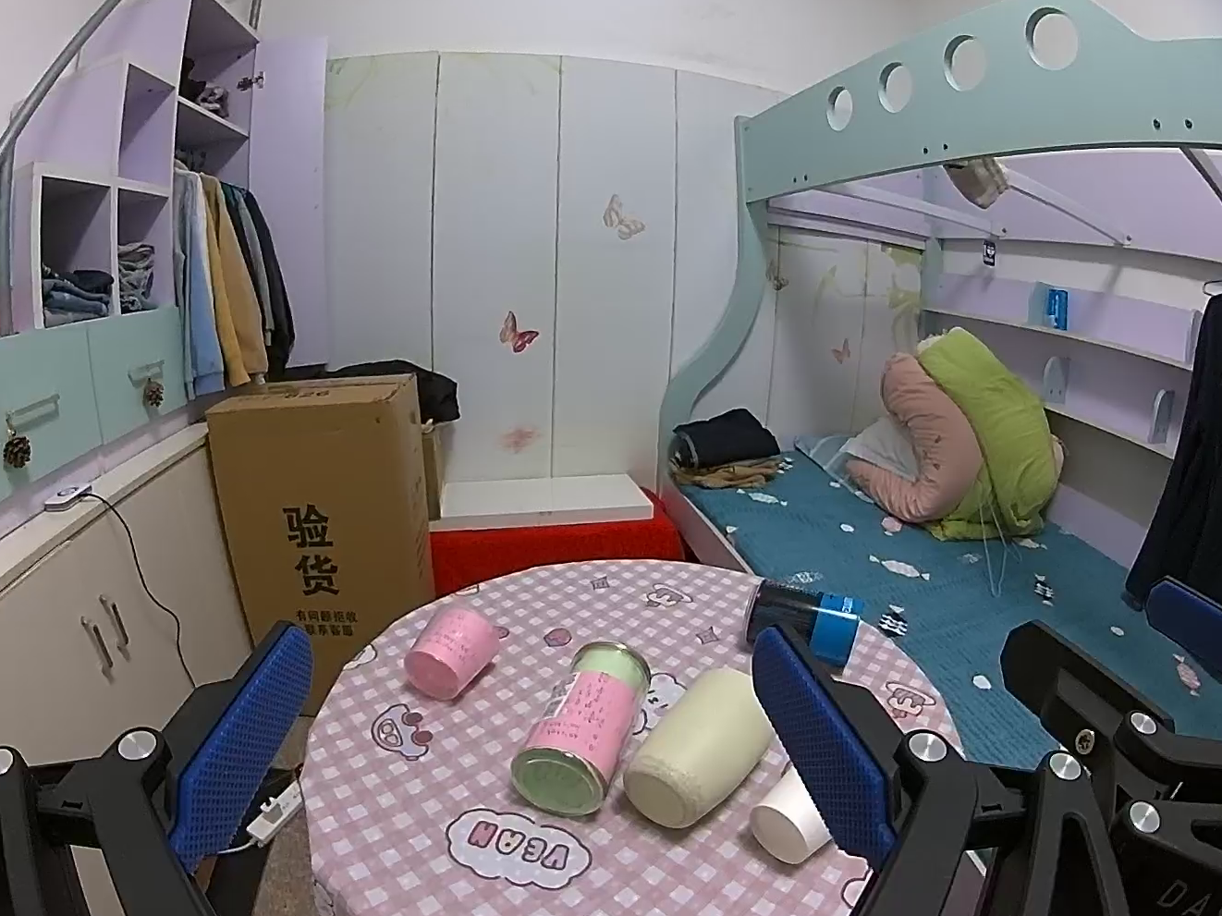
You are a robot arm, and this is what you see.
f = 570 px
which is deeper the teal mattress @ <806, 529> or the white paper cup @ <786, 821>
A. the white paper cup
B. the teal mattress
B
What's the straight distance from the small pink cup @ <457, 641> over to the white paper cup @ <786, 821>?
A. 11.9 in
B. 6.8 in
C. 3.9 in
A
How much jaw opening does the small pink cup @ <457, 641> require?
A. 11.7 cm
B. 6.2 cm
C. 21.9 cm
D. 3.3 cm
B
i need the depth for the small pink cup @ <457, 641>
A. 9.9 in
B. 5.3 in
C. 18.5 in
C
